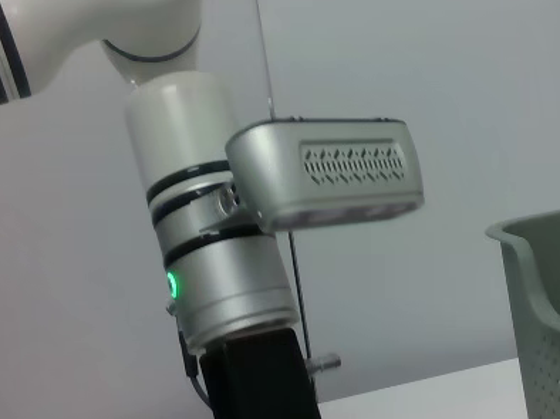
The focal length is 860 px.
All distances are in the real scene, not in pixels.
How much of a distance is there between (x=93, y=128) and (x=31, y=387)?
25.6cm

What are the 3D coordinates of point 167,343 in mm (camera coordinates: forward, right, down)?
(876, -112, 133)

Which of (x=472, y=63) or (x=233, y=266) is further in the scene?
(x=472, y=63)

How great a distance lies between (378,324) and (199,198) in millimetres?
478

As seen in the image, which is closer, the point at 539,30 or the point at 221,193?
the point at 221,193

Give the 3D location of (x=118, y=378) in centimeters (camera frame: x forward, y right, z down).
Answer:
(87.2, -15.8, 16.6)

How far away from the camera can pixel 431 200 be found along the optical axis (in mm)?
895

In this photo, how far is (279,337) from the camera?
458mm

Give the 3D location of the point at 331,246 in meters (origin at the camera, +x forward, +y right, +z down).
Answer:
(0.889, 0.054, 0.038)

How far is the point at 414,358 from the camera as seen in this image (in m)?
0.91

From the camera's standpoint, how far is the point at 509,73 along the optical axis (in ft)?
2.90

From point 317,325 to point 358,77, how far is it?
261mm

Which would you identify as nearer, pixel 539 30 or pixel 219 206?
pixel 219 206

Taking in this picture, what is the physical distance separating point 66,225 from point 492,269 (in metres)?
0.44

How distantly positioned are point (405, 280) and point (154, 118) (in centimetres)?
47.6

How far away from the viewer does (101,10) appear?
0.49m

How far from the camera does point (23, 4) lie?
479mm

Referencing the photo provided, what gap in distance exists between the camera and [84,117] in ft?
2.75

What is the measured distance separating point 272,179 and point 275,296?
0.08 m

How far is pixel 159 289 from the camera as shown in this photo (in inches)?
34.11

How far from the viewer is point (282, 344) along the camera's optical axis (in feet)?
1.50
